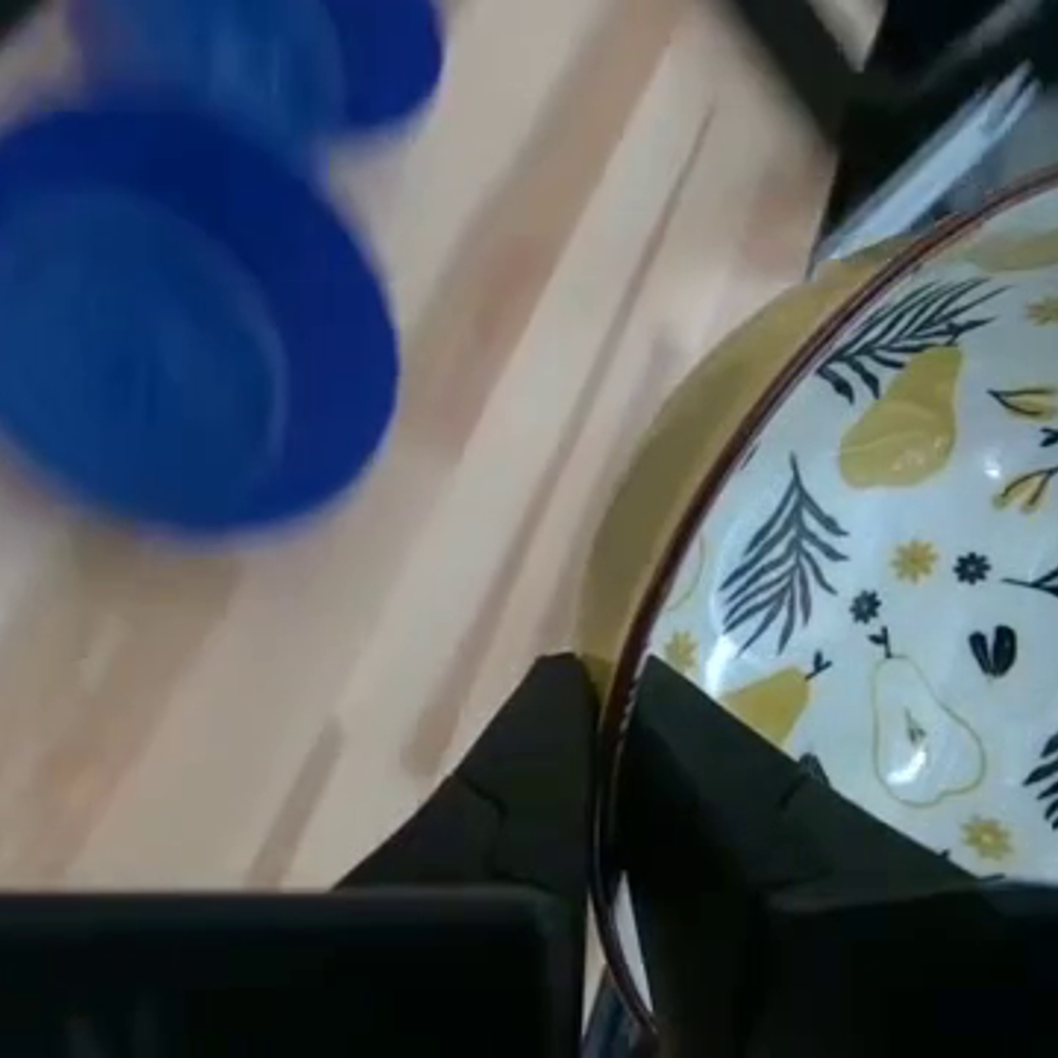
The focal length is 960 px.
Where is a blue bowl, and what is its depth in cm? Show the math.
Pixel: (168, 327)
Edges: (27, 456), (304, 180)
Size in the image = √((304 - 27)² + (456 - 180)²) = 391 px
True size ≈ 10.8 cm
Depth = focal length · true size / size in the image = 960 · 10.8 / 391 = 26.5 cm
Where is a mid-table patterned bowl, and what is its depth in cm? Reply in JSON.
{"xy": [991, 542], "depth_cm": 15.5}
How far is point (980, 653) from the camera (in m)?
0.156
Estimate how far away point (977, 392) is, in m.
0.145
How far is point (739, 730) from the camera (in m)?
0.085
